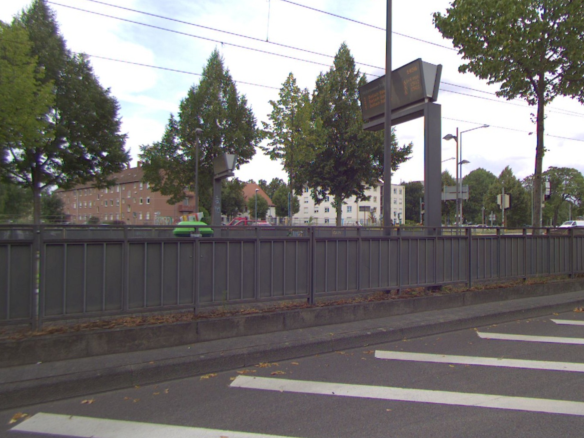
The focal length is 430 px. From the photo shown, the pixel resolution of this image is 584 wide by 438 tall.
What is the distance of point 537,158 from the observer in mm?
8092

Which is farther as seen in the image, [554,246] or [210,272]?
[554,246]

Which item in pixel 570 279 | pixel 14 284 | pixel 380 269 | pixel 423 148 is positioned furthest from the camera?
pixel 570 279

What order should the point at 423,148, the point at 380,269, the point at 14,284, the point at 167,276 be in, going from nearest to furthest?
the point at 14,284 < the point at 167,276 < the point at 380,269 < the point at 423,148

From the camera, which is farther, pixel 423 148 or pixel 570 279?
pixel 570 279

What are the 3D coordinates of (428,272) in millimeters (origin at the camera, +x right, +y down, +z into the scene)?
(2046, 777, 6243)

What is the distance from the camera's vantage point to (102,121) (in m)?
24.3

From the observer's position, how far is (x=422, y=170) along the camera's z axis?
21.0 feet

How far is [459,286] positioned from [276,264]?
10.3 ft

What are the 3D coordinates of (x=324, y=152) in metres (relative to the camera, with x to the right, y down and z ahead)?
(2.51, -4.79, 31.98)

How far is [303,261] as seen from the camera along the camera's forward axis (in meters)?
5.24

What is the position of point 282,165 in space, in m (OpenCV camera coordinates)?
(-0.66, -3.71, 31.06)

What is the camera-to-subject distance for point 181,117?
2589 cm

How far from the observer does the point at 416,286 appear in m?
6.40

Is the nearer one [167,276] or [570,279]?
[167,276]

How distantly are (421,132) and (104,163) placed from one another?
23393mm

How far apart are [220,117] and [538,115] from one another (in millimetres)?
25070

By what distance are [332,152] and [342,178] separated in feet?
6.87

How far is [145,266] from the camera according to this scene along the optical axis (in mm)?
4533

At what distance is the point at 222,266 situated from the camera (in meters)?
4.88

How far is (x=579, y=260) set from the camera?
798 cm

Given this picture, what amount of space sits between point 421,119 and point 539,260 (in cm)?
347

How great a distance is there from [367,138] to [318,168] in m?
4.70
